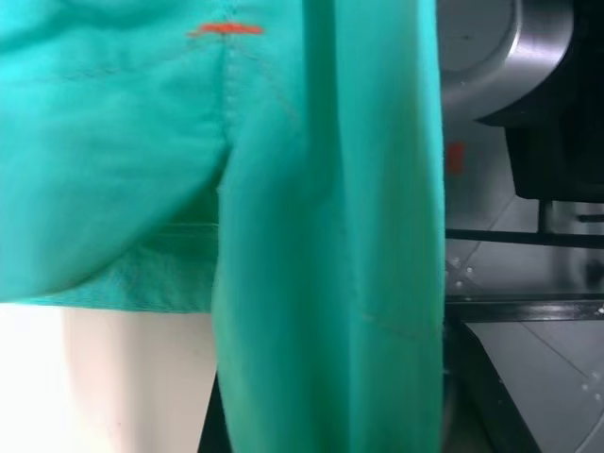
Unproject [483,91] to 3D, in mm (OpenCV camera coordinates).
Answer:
(116, -87, 232)

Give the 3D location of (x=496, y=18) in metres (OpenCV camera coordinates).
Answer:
(0.117, -0.125, 0.217)

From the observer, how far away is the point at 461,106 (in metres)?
0.238

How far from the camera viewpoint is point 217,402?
68 millimetres

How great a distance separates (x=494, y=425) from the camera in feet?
0.196

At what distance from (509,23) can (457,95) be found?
0.162 feet

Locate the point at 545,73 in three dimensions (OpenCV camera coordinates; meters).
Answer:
(0.156, -0.098, 0.231)

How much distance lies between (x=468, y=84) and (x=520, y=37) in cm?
3.9

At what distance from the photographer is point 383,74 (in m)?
0.062

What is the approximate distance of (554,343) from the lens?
0.775 m

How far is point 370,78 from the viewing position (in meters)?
0.062

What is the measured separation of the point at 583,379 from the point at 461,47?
86.6 centimetres

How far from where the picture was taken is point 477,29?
0.718 feet

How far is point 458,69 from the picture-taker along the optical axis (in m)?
0.221

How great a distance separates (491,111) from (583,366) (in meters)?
0.800

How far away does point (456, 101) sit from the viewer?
0.233 meters

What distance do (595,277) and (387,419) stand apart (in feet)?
3.178
